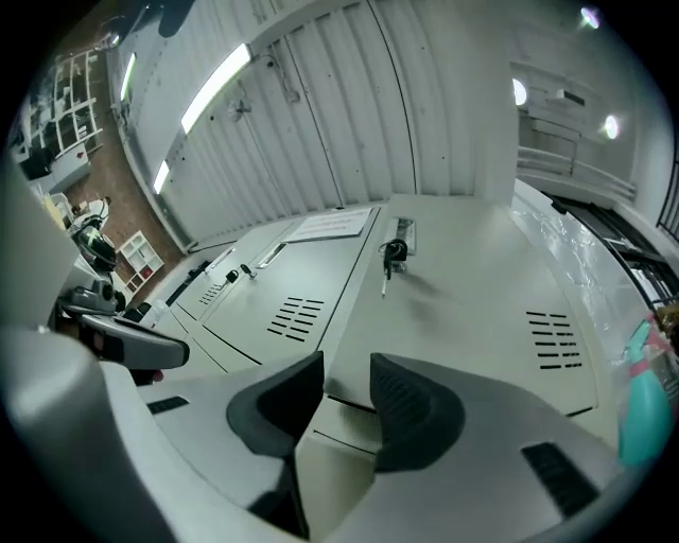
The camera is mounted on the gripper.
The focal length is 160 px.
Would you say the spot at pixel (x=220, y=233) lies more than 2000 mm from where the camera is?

Yes

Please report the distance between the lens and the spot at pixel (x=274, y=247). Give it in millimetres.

416

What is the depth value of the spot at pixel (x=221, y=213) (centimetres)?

241.4

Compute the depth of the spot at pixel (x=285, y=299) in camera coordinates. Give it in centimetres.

24.2

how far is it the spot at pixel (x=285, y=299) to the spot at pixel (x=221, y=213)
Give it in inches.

126.5

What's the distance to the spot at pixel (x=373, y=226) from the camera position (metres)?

0.341

